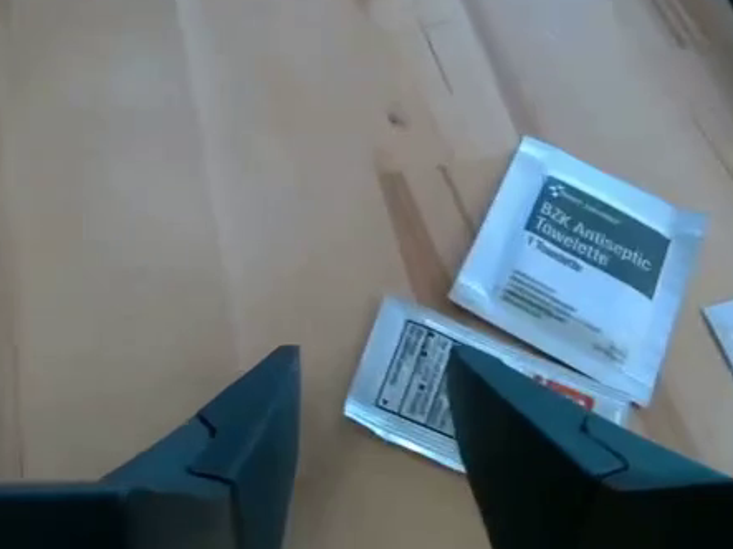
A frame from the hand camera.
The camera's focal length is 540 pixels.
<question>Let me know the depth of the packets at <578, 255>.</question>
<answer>Roughly 0.145 m.</answer>
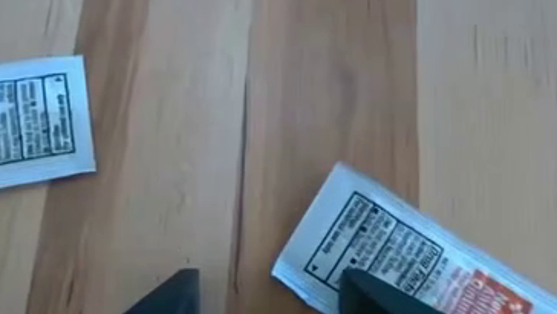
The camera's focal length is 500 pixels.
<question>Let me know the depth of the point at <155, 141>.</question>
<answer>Roughly 0.118 m.</answer>
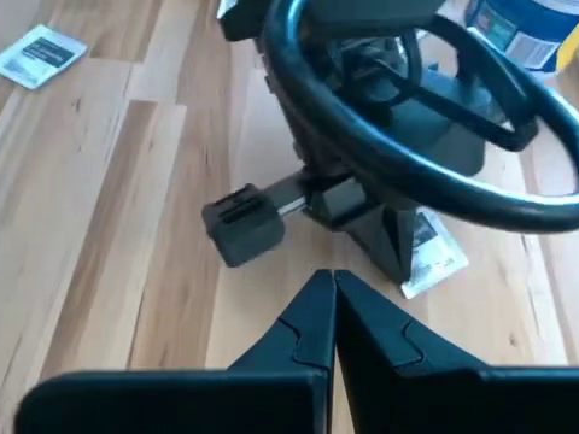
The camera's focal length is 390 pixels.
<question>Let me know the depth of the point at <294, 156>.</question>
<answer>Roughly 0.292 m.</answer>
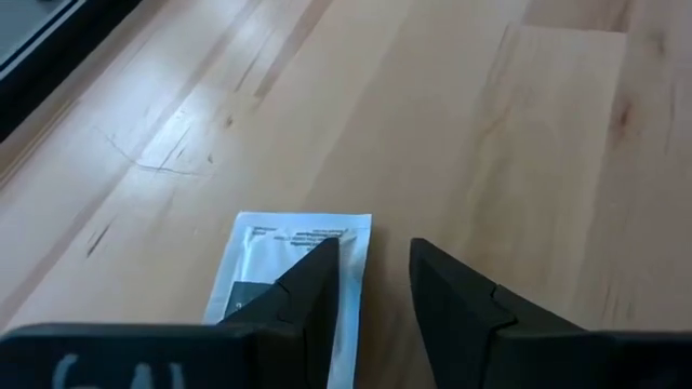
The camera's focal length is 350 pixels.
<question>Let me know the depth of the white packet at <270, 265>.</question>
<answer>Roughly 0.106 m.</answer>
